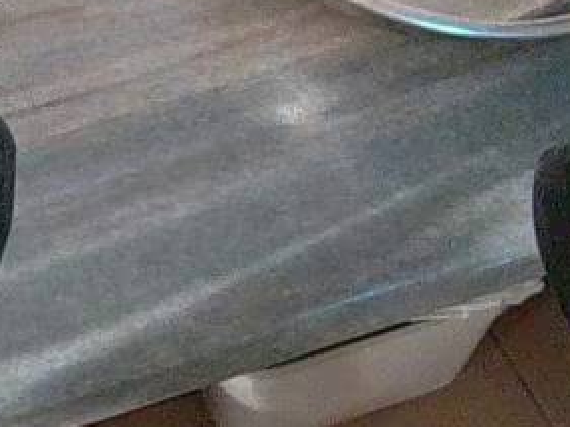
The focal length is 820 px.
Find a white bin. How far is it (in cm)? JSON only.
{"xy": [266, 407], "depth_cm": 75.4}
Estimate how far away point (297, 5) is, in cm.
23.2
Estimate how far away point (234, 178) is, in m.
0.187
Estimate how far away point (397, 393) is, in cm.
83.9
